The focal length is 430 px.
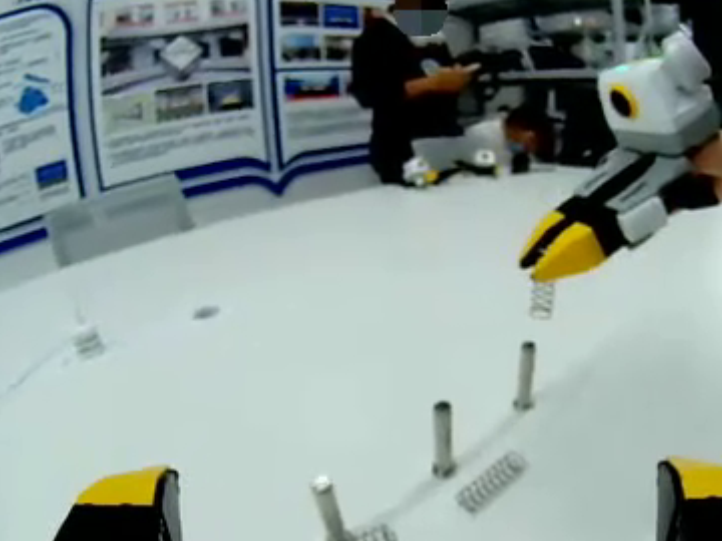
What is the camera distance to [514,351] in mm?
389

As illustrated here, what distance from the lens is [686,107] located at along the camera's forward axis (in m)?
0.198

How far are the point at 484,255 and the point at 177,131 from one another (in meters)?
1.875

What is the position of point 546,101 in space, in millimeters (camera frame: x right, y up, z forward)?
(1603, 1514, 3283)

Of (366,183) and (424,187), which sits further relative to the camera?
(366,183)

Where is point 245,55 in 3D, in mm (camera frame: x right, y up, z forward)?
(-656, 1163, 2049)

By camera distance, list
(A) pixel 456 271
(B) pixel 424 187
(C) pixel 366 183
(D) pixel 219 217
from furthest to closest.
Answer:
1. (C) pixel 366 183
2. (D) pixel 219 217
3. (B) pixel 424 187
4. (A) pixel 456 271

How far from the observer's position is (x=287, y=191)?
2.431m

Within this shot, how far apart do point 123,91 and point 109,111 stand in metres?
0.119

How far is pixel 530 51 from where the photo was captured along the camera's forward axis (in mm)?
2089

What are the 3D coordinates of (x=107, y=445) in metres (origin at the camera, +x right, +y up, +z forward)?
(-0.228, -0.151, 0.303)

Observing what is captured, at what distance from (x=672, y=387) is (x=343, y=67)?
2541mm

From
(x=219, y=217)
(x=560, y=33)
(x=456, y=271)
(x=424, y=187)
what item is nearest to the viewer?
(x=456, y=271)

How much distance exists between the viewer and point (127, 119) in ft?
5.879

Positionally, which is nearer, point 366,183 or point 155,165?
point 155,165

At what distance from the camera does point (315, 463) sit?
28.2cm

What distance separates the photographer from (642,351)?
349 mm

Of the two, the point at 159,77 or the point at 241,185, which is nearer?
the point at 159,77

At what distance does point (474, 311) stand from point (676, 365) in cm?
23.9

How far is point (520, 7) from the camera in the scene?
2347 mm

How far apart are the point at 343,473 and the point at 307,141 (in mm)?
2346

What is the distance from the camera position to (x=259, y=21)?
2.029 m

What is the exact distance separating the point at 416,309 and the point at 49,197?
6.603 ft
